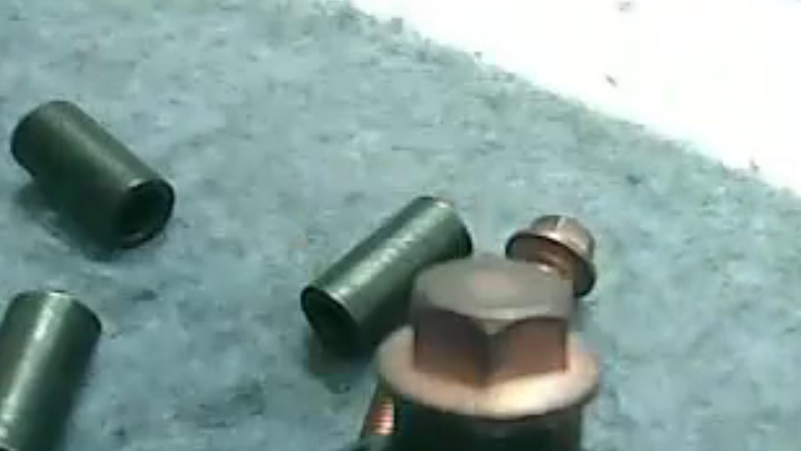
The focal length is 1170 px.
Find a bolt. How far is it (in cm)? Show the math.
Location: (553, 242)
Edges: (526, 228), (596, 269)
Span in pixels = sqrt((596 - 526)^2 + (269 - 228)^2) = 81 px
Actual span ≈ 1.7 cm
Distance from the camera = focal length * actual span / span in pixels = 1170 * 1.7 / 81 = 24.6 cm
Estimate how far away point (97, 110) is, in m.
0.28
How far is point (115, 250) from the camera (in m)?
0.25
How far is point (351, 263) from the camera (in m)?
0.23
